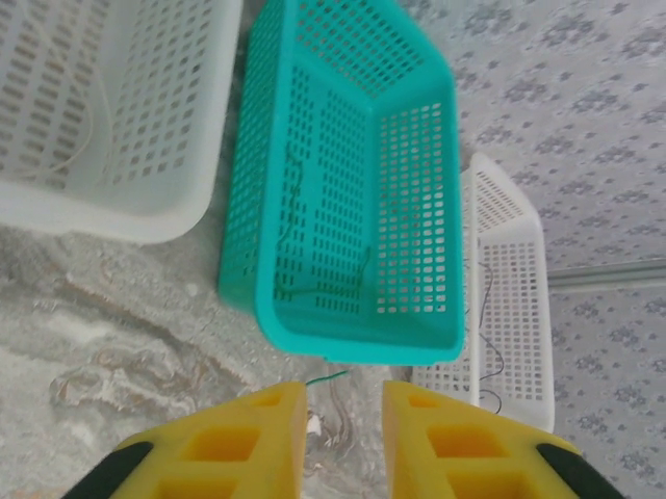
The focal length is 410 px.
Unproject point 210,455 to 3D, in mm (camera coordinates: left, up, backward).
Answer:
(22, -36, -71)

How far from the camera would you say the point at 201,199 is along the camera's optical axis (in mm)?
215

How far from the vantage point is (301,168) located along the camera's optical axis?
1.383 ft

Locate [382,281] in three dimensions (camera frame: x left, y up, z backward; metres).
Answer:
(-0.051, -0.036, -0.468)

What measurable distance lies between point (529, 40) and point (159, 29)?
0.394m

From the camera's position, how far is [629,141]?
0.558 m

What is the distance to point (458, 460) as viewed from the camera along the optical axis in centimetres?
6.0

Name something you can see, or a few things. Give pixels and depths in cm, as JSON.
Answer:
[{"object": "teal basket", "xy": [416, 146], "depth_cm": 48.9}]

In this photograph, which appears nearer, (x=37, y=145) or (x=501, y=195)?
(x=37, y=145)

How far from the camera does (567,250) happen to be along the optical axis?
83.6 centimetres

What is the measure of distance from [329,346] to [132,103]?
20.6 cm

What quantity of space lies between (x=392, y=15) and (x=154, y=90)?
27.1 centimetres

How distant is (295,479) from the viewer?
0.078 m

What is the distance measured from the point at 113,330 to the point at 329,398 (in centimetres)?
21.9

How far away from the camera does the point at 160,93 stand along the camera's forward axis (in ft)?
0.830

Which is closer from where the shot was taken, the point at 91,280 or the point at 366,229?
the point at 91,280

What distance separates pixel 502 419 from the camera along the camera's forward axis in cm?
7.2

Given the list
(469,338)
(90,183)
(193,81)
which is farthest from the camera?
(469,338)
